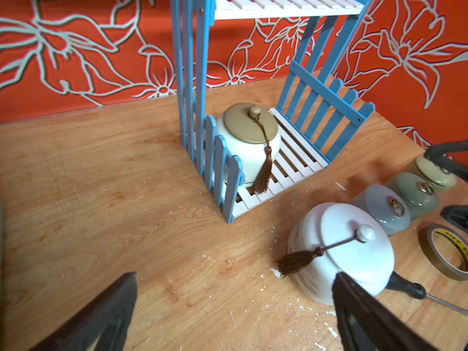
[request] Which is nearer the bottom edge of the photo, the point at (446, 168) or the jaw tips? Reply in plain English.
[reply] The jaw tips are nearer the bottom of the photo than the point at (446, 168).
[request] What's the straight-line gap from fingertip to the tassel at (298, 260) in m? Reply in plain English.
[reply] About 0.202 meters.
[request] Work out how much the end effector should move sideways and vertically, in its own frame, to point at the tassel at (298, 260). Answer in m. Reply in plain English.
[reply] The in-plane displacement from the gripper axis to the tassel at (298, 260) amounts to 0.089 meters to the right and 0.134 meters down.
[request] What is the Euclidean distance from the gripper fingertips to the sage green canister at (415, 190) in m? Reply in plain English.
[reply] Approximately 0.428 meters.
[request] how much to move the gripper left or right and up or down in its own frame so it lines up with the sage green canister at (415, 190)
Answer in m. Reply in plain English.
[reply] You'd move 0.335 meters to the right and 0.107 meters down.
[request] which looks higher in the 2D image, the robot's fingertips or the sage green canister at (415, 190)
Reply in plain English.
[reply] The sage green canister at (415, 190) is higher in the 2D image.
